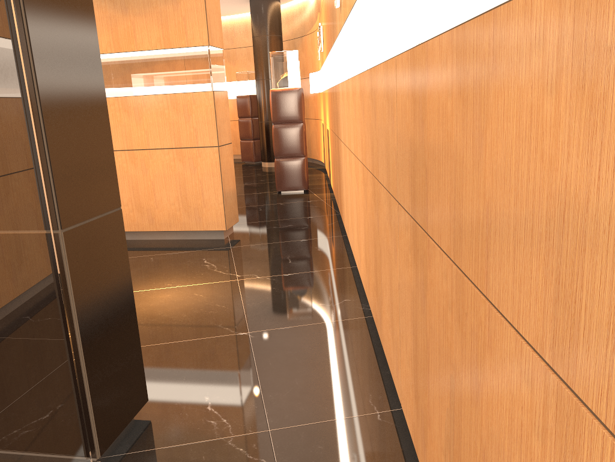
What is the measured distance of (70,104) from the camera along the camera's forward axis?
1849mm

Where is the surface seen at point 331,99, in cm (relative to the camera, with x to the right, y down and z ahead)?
(29, -158, 642)

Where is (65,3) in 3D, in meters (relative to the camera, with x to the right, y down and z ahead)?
(-0.83, -0.78, 1.82)

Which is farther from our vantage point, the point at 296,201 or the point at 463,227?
the point at 296,201

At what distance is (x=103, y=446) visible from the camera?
203 centimetres

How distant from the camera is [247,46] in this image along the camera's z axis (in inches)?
488

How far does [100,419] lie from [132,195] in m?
3.69

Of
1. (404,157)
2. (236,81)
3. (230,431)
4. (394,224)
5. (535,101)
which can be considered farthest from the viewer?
(236,81)

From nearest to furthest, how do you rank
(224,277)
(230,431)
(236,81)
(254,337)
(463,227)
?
(463,227)
(230,431)
(254,337)
(224,277)
(236,81)

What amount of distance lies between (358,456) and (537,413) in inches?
53.4

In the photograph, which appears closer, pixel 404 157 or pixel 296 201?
pixel 404 157

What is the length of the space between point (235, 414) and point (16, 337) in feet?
3.51

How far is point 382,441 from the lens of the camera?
2093 millimetres

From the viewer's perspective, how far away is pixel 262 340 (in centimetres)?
305

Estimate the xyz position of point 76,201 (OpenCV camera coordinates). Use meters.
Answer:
(-0.81, -0.10, 1.88)

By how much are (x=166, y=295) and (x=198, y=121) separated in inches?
76.7

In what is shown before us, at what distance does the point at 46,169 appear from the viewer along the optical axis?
1743 millimetres

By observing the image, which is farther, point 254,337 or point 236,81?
point 236,81

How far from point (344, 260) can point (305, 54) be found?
757 cm

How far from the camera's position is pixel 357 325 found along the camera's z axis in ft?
10.4

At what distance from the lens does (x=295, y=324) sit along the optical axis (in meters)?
3.24

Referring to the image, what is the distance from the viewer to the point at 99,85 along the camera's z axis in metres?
2.02

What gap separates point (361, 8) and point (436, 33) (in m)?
1.70
